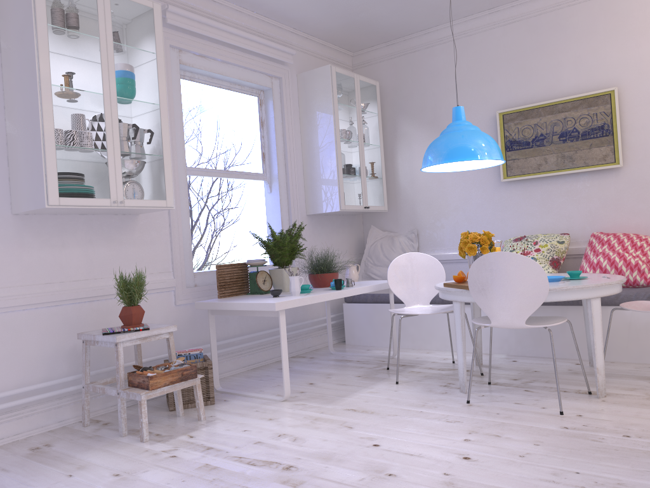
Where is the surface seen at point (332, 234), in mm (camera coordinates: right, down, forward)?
(78, -97, 5558)

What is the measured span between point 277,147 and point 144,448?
117 inches

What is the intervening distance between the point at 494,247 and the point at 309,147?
7.30 ft

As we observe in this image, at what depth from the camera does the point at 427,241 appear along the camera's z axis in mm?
5546

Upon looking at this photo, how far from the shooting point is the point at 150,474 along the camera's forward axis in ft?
8.02

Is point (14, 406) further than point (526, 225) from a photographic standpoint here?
No

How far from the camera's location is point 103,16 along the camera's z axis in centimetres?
324

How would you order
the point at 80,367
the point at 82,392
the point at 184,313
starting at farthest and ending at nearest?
1. the point at 184,313
2. the point at 80,367
3. the point at 82,392

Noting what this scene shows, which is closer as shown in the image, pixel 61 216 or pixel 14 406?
pixel 14 406

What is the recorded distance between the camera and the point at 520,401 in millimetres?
3122

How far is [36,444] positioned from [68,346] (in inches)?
23.8

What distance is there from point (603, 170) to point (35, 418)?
4.42 m

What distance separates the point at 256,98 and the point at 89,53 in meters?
2.00

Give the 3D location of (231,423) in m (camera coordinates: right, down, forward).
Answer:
(-0.51, 0.98, 3.09)

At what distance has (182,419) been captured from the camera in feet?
10.6

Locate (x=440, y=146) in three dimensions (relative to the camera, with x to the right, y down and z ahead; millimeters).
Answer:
(756, -636, 3673)

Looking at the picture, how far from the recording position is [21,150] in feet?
10.0

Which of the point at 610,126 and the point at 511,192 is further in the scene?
the point at 511,192

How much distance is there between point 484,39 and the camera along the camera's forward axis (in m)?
5.12

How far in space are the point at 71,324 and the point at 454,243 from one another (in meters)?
3.43

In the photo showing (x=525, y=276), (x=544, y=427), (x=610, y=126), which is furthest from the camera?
(x=610, y=126)

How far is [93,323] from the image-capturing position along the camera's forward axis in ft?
11.5

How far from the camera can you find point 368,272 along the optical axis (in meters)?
5.61
